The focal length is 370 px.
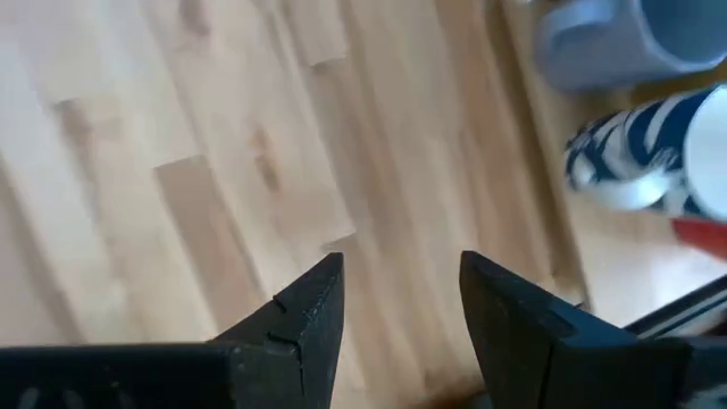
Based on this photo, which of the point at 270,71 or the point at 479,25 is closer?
the point at 270,71

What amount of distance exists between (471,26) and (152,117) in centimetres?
28.0

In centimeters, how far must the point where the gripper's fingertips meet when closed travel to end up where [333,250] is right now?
21.1

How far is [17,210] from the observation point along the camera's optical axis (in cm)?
26.0

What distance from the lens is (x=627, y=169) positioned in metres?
0.24

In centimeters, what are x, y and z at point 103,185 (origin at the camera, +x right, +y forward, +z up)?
(-19.8, 27.2, 1.5)

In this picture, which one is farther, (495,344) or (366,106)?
(366,106)

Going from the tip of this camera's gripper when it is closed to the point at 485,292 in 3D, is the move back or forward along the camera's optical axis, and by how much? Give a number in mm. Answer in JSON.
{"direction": "back", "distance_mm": 24}

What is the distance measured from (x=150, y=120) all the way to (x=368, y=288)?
220mm

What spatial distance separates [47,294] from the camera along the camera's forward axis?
0.27 meters

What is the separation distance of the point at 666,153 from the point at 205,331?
1.129ft

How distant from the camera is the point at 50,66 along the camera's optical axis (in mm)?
259

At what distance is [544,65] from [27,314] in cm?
43.1

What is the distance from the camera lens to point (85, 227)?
270 mm

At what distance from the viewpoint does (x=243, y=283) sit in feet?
0.98

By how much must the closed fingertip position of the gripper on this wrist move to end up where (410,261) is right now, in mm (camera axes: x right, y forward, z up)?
(26, 223, -32)

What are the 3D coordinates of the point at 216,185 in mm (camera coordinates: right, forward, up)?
(-121, 290, 16)

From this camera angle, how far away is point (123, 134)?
27.3 cm

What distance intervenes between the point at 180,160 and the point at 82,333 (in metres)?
0.15

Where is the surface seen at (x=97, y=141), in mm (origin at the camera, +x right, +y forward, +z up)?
(-201, 269, 47)

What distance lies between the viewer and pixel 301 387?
6.1 centimetres

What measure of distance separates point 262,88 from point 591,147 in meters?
0.26

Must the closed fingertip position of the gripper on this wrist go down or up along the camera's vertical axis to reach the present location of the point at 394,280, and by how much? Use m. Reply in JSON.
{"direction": "down", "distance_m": 0.048}

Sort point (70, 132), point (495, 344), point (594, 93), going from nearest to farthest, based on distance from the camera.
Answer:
point (495, 344) → point (70, 132) → point (594, 93)

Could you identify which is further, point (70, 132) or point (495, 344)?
point (70, 132)

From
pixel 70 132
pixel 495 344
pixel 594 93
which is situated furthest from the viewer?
pixel 594 93

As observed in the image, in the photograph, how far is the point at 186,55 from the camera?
0.917ft
